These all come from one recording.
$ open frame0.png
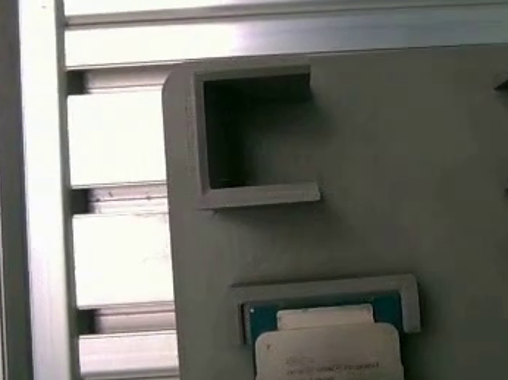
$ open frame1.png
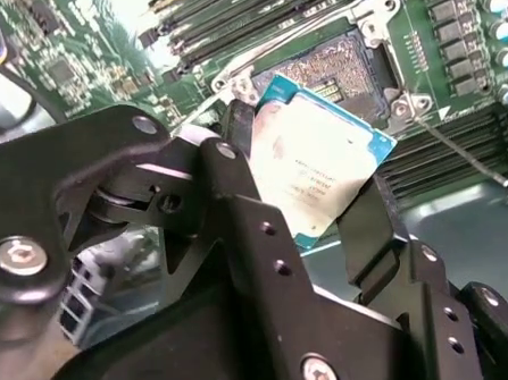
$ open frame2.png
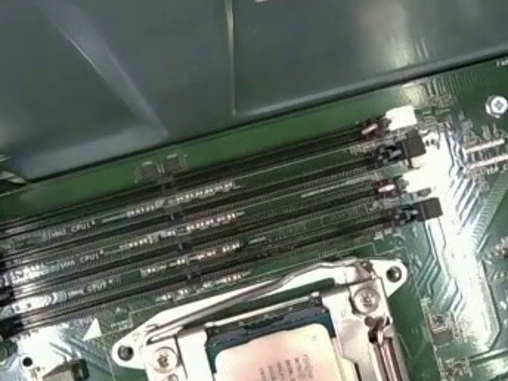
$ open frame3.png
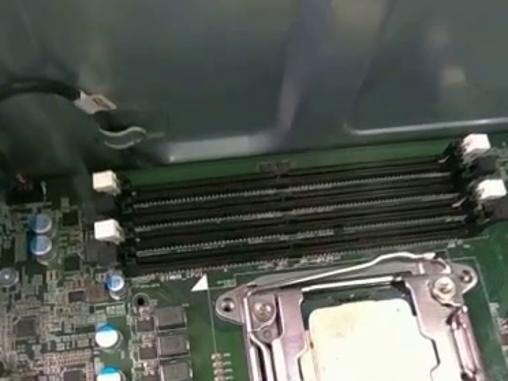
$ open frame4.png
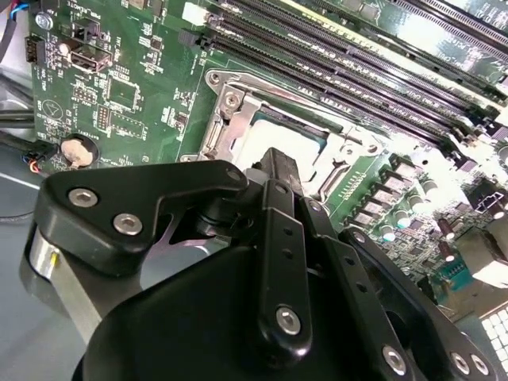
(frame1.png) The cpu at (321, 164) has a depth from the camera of 15.0 centimetres.
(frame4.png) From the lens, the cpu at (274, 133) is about 17.1 centimetres away.
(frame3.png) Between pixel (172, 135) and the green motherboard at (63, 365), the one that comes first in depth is the green motherboard at (63, 365).
